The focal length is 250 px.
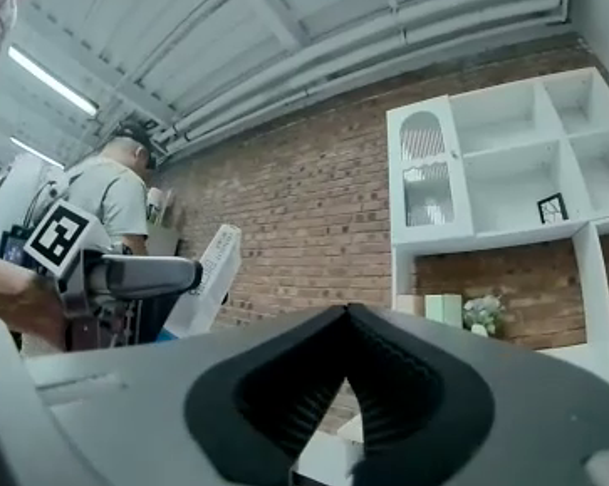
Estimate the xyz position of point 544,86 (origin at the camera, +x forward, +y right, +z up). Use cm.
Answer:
(63.4, 99.8, 61.9)

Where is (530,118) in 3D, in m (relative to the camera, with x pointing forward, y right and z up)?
(0.819, 1.082, 0.560)

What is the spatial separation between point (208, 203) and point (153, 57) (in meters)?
1.495

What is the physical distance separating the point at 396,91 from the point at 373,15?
623mm

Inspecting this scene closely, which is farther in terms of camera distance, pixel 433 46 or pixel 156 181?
pixel 156 181

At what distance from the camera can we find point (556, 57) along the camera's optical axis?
768 mm

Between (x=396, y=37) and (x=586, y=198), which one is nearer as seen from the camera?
(x=586, y=198)

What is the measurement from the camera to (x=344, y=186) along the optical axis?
1.490m

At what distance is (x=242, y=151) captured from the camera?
7.351 ft

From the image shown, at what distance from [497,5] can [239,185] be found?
2.263 m

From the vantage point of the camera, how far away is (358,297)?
4.248 feet

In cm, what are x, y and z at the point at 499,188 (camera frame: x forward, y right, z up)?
(89.8, 85.2, 20.9)

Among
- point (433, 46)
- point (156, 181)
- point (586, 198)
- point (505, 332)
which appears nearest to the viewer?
point (586, 198)

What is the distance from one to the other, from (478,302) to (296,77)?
70.19 inches

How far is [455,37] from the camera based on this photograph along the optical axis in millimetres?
1039

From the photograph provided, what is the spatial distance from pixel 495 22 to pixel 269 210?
6.488ft

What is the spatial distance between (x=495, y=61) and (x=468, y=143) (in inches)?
27.81

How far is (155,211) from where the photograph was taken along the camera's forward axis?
7.682 ft

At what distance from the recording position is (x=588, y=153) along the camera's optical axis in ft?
1.971

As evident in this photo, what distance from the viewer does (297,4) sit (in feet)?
4.281

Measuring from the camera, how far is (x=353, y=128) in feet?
5.092

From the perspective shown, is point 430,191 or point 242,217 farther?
point 242,217

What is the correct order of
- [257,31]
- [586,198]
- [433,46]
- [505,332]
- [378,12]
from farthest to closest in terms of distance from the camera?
[257,31]
[378,12]
[433,46]
[505,332]
[586,198]
